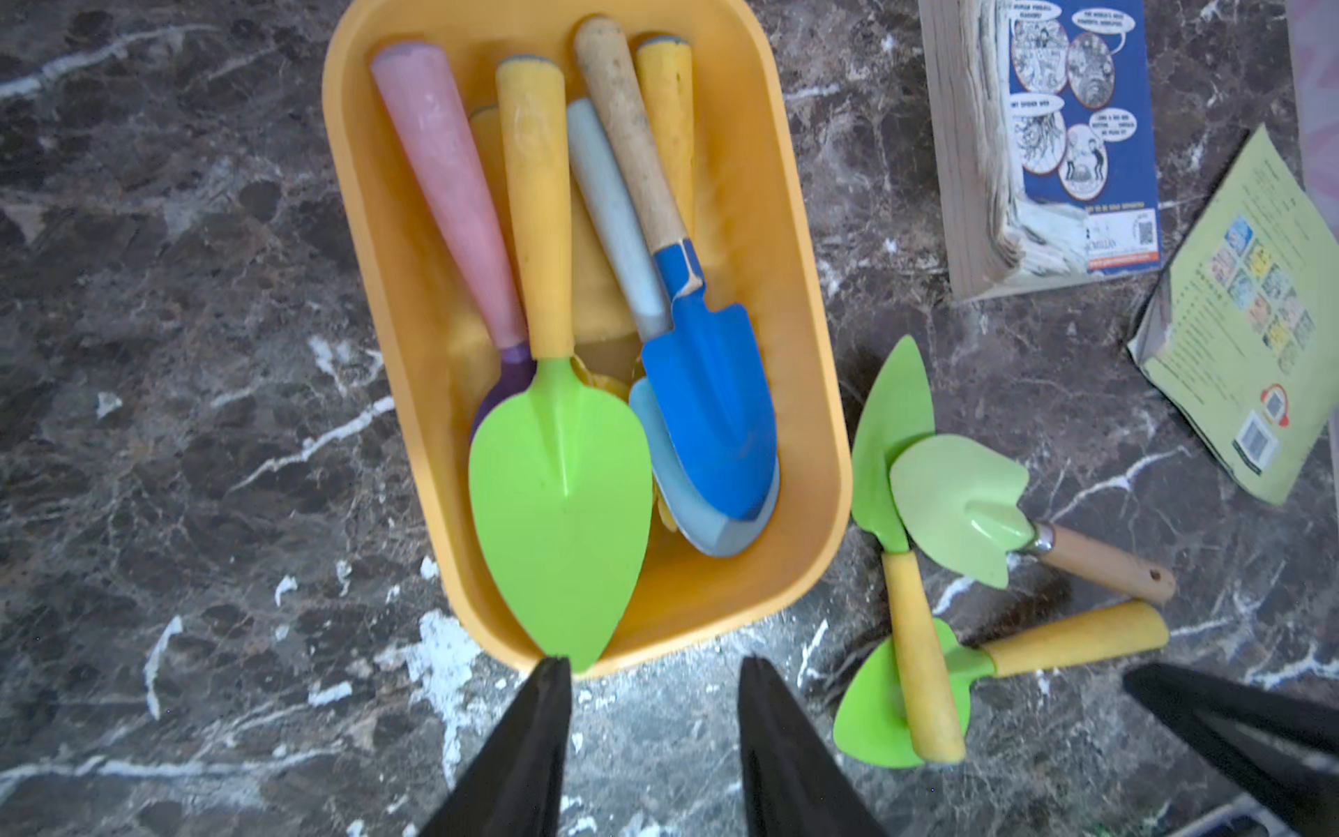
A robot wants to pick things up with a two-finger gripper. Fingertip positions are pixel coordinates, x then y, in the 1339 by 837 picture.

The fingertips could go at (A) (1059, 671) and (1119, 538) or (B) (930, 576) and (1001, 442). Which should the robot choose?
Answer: B

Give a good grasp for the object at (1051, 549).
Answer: [[956, 589], [1031, 461]]

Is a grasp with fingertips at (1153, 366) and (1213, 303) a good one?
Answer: No

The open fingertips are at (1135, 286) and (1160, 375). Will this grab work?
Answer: Yes

